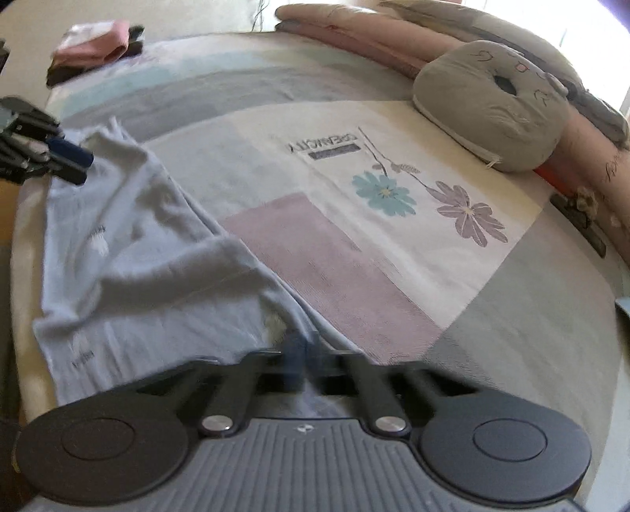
How far away from the viewer does point <206, 119> sit?
321 millimeters
More than 100 millimeters between the camera and point <500, 233>? Answer yes or no.
yes
Need to know the nearer one: point <508, 126> or point <532, 230>.
point <532, 230>
Length of the straight line joining point <532, 230> and point <551, 196>?
210 millimeters
Which of point <440, 119> and point <489, 187> is at the greater distance from the camera?
point <440, 119>
